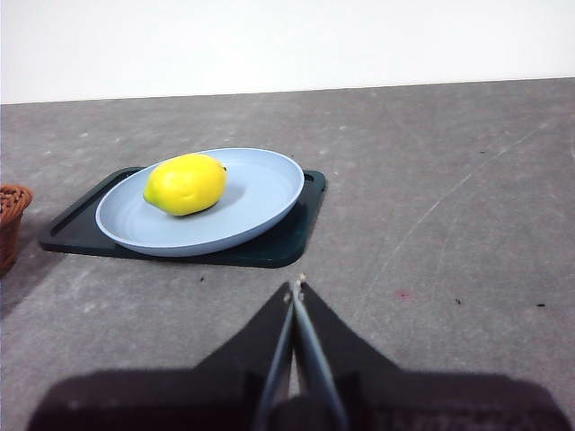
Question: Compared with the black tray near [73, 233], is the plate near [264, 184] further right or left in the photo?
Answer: Right.

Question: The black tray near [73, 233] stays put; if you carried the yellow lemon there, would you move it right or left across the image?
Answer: Left.

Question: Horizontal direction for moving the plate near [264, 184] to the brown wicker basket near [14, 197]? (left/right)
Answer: Left.

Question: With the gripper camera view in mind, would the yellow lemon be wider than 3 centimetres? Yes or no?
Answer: Yes.

